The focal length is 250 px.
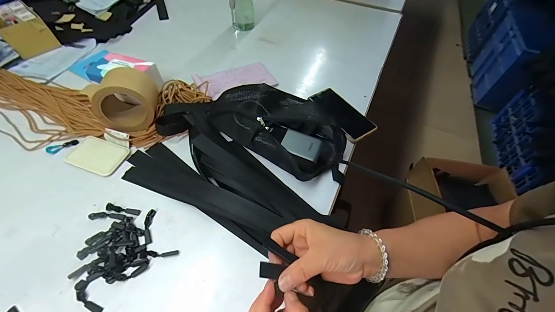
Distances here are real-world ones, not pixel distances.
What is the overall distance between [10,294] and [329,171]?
1.696 ft

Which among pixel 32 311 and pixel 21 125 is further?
pixel 21 125

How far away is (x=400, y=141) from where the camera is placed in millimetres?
1886

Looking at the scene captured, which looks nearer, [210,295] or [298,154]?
[210,295]

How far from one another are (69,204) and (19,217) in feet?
0.247

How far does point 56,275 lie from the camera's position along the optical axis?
0.354 m

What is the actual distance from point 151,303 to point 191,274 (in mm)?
61

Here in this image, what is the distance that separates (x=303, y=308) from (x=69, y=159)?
0.495 metres

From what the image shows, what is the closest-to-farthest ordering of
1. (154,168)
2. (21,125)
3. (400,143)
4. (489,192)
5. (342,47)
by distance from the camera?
(154,168) → (21,125) → (489,192) → (342,47) → (400,143)

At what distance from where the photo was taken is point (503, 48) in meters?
1.630

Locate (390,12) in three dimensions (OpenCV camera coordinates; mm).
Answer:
(426, -541, 927)

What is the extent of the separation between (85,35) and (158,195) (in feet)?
1.954

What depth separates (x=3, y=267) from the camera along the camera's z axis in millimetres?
362

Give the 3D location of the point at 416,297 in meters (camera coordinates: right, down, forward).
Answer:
(0.186, 0.190, 0.329)

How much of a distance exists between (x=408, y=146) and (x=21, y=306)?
6.931 ft

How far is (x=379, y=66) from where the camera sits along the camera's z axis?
128.6cm

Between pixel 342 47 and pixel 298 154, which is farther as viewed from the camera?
pixel 342 47

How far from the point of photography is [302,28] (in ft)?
3.759

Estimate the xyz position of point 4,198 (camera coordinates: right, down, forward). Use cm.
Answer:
(-47.2, 7.3, 42.4)

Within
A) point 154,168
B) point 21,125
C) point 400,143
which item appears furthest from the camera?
point 400,143

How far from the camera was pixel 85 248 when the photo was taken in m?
0.376

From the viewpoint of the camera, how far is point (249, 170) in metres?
0.453

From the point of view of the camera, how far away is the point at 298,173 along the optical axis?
0.445 meters
